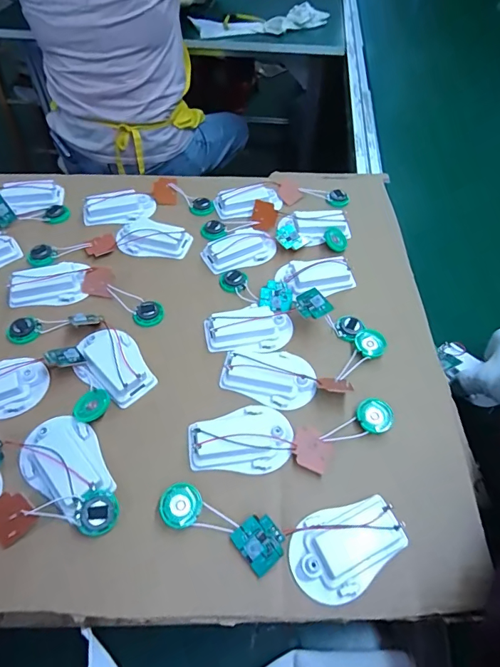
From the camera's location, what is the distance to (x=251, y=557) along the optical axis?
0.286m

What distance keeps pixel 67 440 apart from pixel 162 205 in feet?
0.957

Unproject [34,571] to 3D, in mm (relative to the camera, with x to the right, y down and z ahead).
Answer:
(-140, 155, 287)

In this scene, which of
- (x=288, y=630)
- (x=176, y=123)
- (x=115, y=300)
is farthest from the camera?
(x=176, y=123)

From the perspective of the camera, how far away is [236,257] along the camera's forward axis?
43.9 cm

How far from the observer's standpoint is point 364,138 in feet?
2.465

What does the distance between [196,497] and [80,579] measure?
8.7cm

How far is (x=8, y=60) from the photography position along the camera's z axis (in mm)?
1394

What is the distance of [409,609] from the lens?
0.923 feet

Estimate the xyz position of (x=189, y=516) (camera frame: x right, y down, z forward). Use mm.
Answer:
(-41, 126, 301)

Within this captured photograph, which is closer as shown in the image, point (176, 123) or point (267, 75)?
point (176, 123)

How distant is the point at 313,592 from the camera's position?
0.921ft

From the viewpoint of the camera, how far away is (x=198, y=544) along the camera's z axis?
29.5cm

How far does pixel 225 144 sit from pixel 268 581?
1.172 metres

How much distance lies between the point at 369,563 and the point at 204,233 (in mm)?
344

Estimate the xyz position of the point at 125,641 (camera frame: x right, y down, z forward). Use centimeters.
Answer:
(-9.0, 22.3, 32.1)

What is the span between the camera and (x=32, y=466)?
31.6 cm

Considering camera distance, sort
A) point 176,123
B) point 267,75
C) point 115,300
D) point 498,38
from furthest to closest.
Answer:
1. point 267,75
2. point 498,38
3. point 176,123
4. point 115,300

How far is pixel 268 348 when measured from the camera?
1.258 feet

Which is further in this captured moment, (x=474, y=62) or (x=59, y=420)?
(x=474, y=62)

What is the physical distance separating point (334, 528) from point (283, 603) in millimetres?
55

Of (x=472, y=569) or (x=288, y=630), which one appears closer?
(x=472, y=569)

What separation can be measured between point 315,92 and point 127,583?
4.038ft
